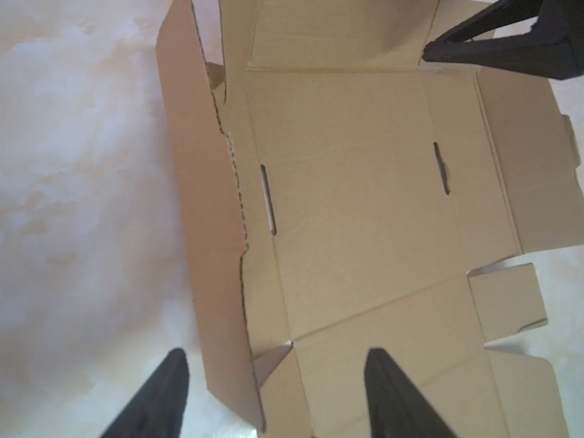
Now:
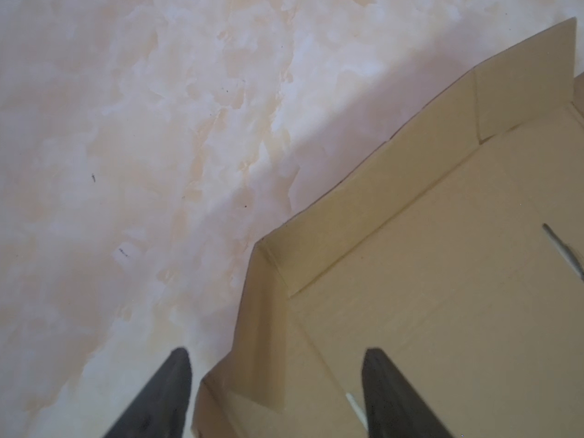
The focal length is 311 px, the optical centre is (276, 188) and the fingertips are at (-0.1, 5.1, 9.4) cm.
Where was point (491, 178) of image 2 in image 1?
[415, 96]
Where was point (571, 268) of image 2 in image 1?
[439, 179]
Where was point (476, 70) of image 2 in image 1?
out of view
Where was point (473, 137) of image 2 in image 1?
[419, 50]
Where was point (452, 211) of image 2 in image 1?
[384, 100]
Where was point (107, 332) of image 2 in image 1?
[59, 31]
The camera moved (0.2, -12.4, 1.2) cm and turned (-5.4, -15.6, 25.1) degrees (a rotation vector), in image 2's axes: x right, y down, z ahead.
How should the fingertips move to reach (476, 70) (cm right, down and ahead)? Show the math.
Same point in image 1: out of view, so can't triangulate
Depth by eye ≈ 16.3 cm
Right of the camera ≈ 10.5 cm
Down from the camera ≈ -5.8 cm
From the fingertips = (right, down, depth) - fingertips = (10.5, -5.8, 16.3) - (-0.1, 5.1, 9.4) = (10.6, -10.9, 6.9) cm
Is that point where the fingertips would close? no
